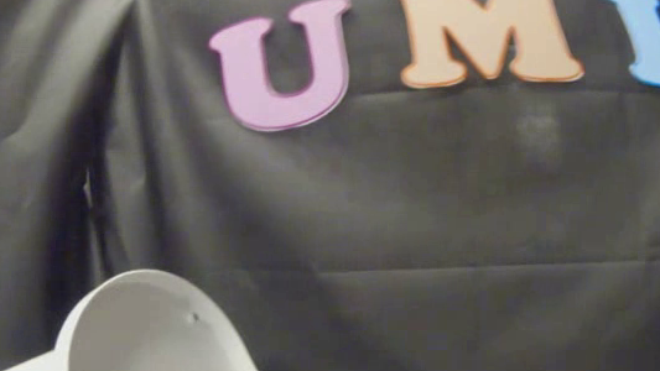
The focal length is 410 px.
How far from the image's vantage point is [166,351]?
1.459 feet

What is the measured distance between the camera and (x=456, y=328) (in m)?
0.70

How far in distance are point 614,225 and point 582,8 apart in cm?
55.4

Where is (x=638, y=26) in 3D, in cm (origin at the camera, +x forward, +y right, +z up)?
(63.9, 63.3, 46.4)

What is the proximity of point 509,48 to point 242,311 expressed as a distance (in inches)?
32.95

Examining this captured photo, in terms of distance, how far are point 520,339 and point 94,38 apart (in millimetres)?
1218

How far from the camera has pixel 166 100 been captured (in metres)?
0.91

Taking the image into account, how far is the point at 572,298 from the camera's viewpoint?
645 millimetres

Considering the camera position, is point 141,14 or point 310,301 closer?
point 310,301

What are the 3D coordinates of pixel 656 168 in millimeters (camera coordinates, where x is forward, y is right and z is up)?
(621, 634, 85)

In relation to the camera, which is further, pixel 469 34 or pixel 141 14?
pixel 141 14

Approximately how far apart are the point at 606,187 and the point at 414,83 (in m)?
0.43

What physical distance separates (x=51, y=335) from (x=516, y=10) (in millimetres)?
1132

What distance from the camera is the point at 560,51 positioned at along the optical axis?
2.244 ft

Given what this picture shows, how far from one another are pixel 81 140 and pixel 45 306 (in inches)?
16.07

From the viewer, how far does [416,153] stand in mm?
763

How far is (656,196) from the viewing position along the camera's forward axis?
61.4 centimetres

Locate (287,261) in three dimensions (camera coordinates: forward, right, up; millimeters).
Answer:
(810, -87, -174)

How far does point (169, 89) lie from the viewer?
91.9 cm

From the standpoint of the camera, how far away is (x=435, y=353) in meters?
0.71

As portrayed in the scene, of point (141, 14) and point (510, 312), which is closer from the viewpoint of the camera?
point (510, 312)
